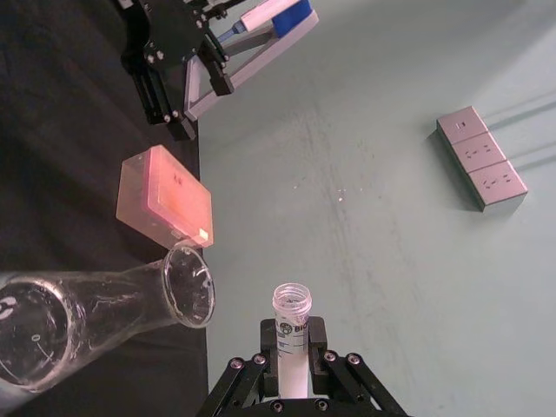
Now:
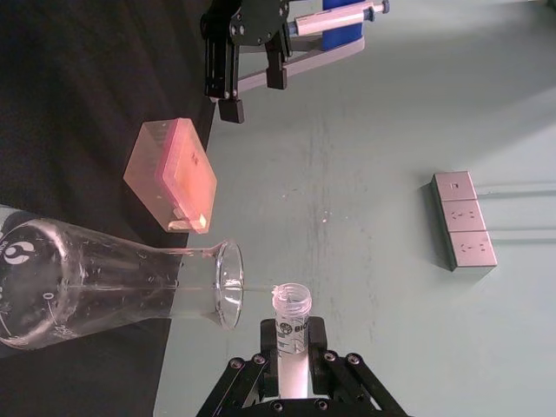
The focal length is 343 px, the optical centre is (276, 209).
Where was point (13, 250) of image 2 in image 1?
[1, 307]
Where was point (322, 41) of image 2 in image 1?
[276, 28]
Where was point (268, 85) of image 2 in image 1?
[217, 94]
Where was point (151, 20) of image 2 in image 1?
[103, 67]
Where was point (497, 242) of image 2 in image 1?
[521, 169]
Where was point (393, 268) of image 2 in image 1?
[420, 226]
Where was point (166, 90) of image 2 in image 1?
[138, 125]
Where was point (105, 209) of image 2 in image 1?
[105, 250]
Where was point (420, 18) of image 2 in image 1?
out of view
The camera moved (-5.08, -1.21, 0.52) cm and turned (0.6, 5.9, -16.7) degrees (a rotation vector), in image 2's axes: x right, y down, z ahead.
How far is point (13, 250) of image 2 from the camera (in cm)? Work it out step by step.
In image 1: (1, 307)
Lens distortion: small
Without the rotation = (1, 307) rotated by (-0.6, -5.9, 16.7) degrees = (-82, 224)
Disparity in x = -82 − 13 = -95 px
Pixels from centre = -82 − 276 = -358 px
Depth = (focal length × move right − pixels from centre × move ahead) / disparity = (343 × (-5.08) − (-358) × 0.52) / (-95) = (-1742.44 − (-186.16)) / (-95) = -1556.28 / (-95) = 16.4 cm
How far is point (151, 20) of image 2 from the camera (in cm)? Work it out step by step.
In image 1: (103, 67)
Lens distortion: small
Without the rotation = (103, 67) rotated by (-0.6, -5.9, 16.7) degrees = (109, 13)
Disparity in x = 109 − 151 = -42 px
Pixels from centre = 109 − 276 = -167 px
Depth = (focal length × move right − pixels from centre × move ahead) / disparity = (343 × (-5.08) − (-167) × 0.52) / (-42) = (-1742.44 − (-86.84)) / (-42) = -1655.6 / (-42) = 39.4 cm
